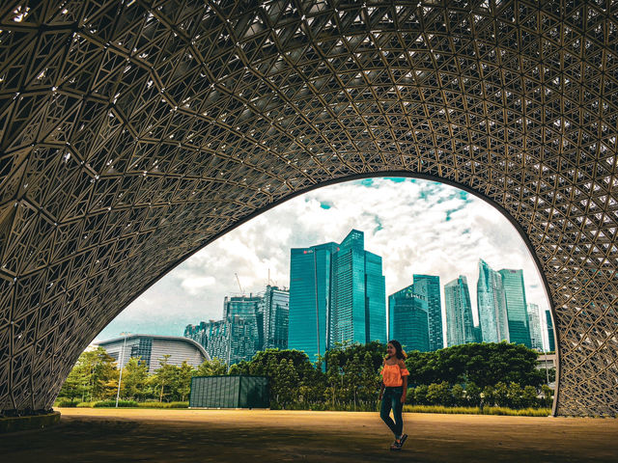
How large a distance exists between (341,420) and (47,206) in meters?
22.9

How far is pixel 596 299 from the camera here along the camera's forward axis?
38.5 m

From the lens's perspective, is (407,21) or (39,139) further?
(407,21)

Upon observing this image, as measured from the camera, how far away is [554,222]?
39.5 metres

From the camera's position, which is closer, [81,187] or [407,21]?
[81,187]

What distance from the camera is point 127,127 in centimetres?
2148

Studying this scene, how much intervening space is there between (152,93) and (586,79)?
91.1 ft

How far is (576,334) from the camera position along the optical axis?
41.0m

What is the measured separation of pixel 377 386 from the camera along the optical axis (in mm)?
65375

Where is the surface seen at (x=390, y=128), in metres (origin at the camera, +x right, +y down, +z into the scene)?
(7.73, -9.74, 38.94)

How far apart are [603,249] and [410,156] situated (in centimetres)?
1925

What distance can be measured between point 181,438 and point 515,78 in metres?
32.0

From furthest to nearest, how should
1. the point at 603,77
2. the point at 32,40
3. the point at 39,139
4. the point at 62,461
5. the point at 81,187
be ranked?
the point at 603,77, the point at 81,187, the point at 39,139, the point at 32,40, the point at 62,461

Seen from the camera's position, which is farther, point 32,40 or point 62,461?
point 32,40

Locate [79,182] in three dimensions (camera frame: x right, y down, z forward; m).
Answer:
(-11.49, -2.44, 20.59)

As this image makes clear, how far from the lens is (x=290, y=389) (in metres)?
68.2

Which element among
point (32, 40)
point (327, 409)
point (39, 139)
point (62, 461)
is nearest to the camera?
point (62, 461)

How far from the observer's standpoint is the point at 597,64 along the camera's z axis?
26.6m

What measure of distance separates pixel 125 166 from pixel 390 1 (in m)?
18.9

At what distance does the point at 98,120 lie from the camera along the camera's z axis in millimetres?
18859

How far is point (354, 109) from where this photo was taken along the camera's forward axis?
35875 mm

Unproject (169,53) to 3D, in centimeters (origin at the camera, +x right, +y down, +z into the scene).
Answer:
(-714, -911, 2103)

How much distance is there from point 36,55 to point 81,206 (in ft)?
35.2
